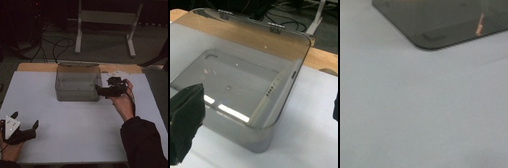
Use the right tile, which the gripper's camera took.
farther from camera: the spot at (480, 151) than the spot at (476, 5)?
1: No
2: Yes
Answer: 1: No
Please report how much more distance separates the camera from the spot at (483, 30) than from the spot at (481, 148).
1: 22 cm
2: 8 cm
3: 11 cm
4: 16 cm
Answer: 3: 11 cm
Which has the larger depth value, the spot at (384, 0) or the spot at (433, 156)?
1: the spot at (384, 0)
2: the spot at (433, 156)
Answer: 1: the spot at (384, 0)
